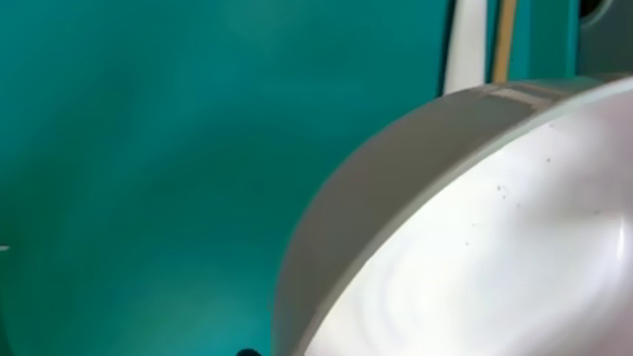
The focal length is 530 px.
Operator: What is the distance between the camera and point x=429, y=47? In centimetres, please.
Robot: 26.0
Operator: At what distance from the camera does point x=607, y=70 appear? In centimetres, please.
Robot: 25.6
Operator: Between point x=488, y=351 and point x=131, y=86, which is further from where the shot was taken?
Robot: point x=131, y=86
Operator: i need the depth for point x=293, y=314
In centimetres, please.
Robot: 7.8
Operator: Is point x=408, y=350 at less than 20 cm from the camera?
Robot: Yes.
